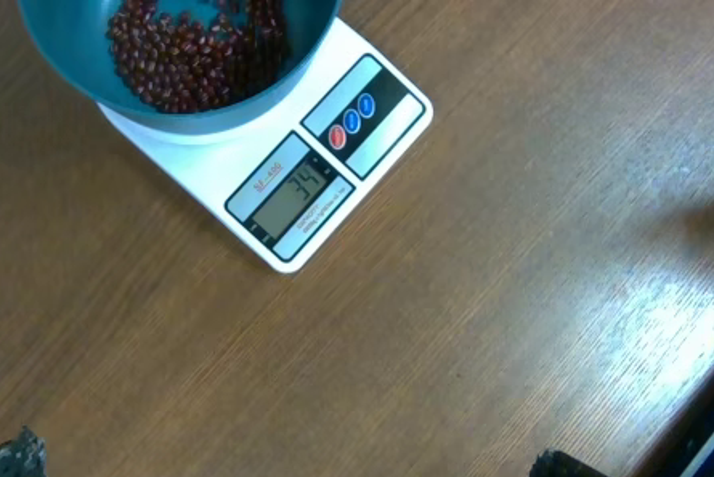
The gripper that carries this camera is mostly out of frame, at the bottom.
From the tips of the fingers, how far forward along the approach axis is the white scale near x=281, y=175, in cm? Just the number.
26.1
Determine the left-right offset of the white scale from the fingertips. Report lengths in cm. Just the number. Use signs: + is right.
-0.8
